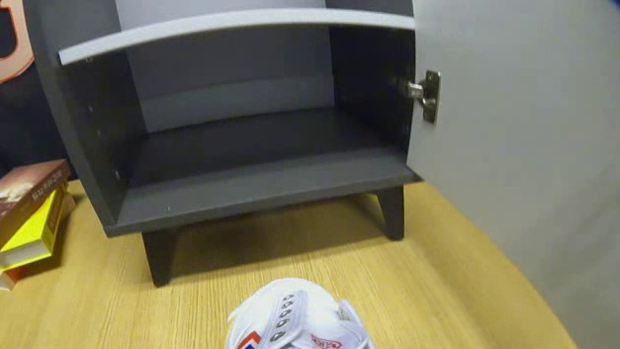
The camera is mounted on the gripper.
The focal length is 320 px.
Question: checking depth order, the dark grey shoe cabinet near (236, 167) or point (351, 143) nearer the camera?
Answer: the dark grey shoe cabinet near (236, 167)

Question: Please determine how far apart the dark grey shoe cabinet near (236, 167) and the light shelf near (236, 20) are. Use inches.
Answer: 8.9 inches

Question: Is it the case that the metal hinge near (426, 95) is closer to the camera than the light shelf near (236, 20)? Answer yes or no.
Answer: no

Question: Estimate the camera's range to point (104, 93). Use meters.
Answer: 0.321 meters

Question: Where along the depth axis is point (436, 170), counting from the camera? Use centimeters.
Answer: 34.7 centimeters

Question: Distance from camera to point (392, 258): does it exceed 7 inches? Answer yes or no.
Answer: yes

